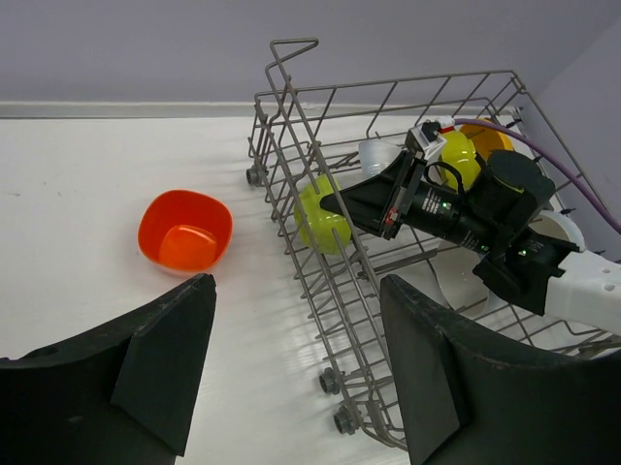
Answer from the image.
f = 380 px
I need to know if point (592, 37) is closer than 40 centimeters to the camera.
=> Nope.
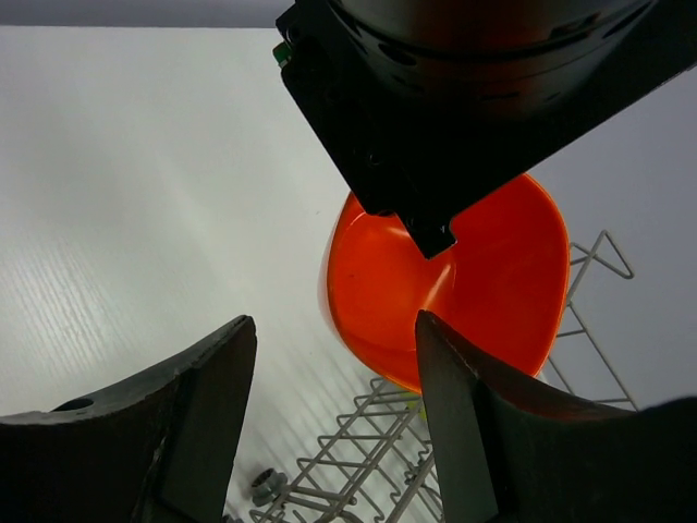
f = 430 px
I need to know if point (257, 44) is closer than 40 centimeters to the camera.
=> Nope.
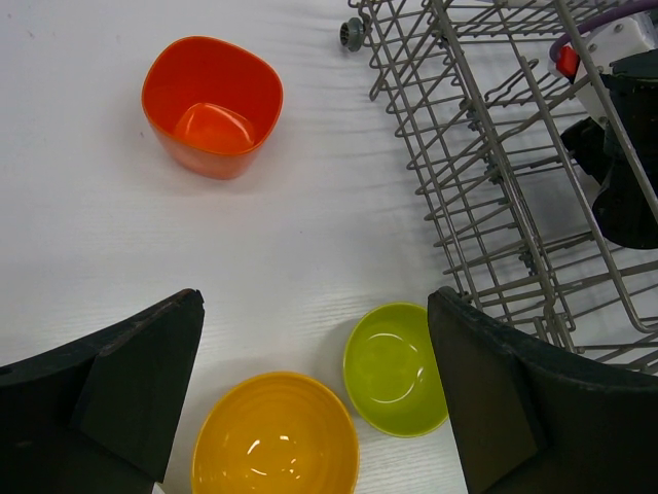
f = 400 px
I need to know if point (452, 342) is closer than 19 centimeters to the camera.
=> Yep.
